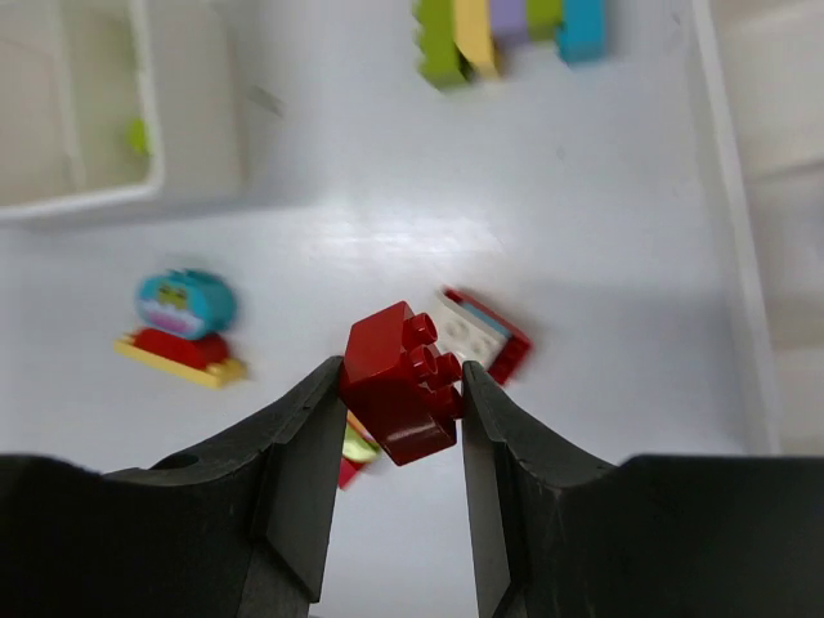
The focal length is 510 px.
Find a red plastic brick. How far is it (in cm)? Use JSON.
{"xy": [399, 392], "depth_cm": 13.1}
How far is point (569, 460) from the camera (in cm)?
7.6
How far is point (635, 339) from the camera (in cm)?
29.6
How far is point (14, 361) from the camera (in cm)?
45.0
